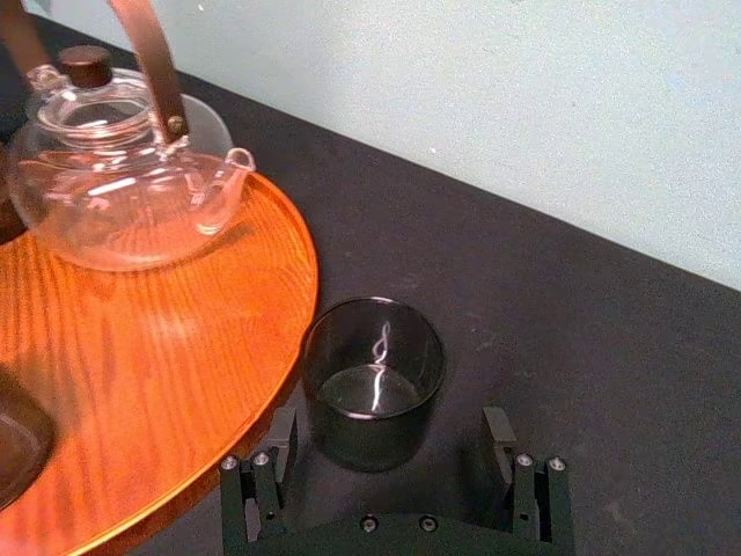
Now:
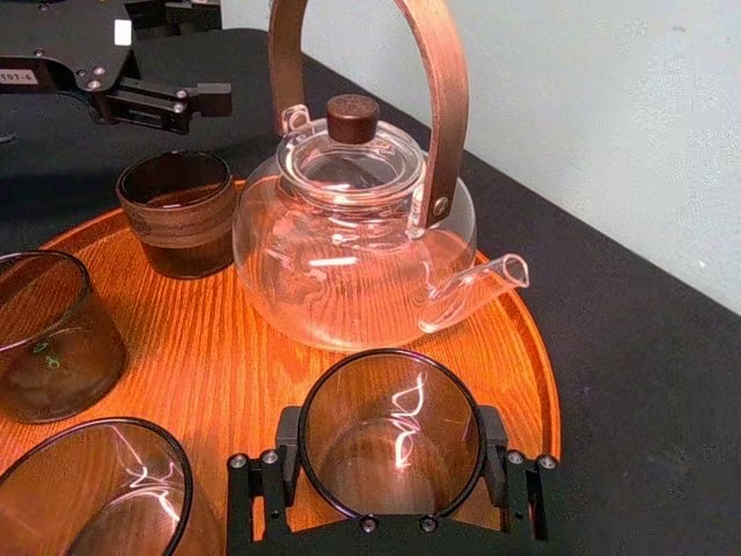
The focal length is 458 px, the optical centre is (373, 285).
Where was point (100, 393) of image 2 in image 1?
out of view
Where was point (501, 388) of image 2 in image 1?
[280, 266]
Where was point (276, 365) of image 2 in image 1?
[84, 294]
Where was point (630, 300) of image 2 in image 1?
[383, 187]
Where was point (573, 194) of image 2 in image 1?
[336, 116]
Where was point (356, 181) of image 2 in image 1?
[110, 119]
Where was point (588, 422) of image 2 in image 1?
[349, 273]
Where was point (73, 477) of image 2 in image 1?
out of view
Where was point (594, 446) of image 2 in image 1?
[353, 287]
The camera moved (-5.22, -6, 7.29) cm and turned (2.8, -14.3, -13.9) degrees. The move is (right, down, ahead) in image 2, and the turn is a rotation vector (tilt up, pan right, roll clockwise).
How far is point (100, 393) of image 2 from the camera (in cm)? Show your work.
Same point in image 1: out of view, so can't triangulate
Depth ≈ 23.8 cm
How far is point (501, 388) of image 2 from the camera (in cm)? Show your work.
Same point in image 1: (280, 266)
Lens distortion: small
With the camera's turn undone = (280, 266) rotated by (-2.8, 14.3, 13.9) degrees = (399, 281)
Parallax in y = 281 - 388 = -107 px
Pixels from centre = 281 - 285 = -4 px
Depth = (focal length × move down - pixels from centre × move ahead) / parallax = (458 × (-6) - (-4) × 7.29) / (-107) = (-2748 - (-29.16)) / (-107) = -2718.84 / (-107) = 25.4 cm
